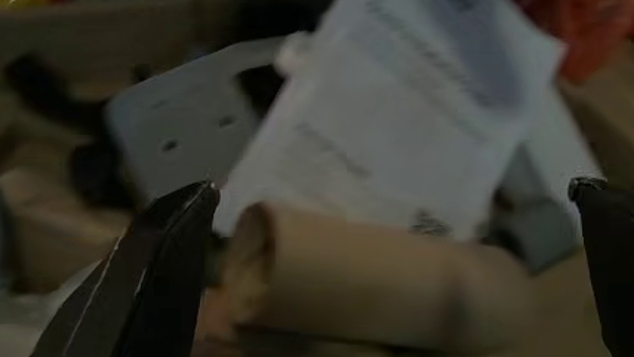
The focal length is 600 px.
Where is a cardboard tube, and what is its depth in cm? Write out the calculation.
Position in the image: (305, 273)
Edges: (368, 341), (387, 228)
Apparent size = √((387 - 368)² + (341 - 228)²) = 115 px
Real size ≈ 3.1 cm
Depth = focal length × real size / apparent size = 600 × 3.1 / 115 = 16.2 cm
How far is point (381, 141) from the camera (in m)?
0.22
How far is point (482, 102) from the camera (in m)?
0.25
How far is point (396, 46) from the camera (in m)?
0.22
